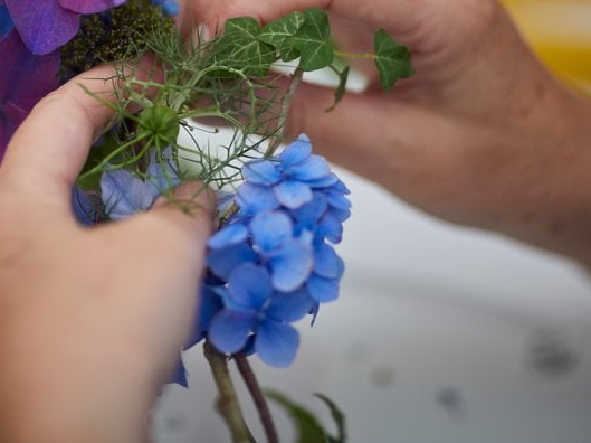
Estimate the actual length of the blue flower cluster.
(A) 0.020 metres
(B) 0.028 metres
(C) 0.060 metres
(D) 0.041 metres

(C) 0.060 metres

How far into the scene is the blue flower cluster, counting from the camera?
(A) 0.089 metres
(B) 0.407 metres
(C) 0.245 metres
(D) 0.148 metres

(B) 0.407 metres

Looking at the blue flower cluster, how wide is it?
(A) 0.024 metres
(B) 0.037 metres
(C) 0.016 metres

(B) 0.037 metres

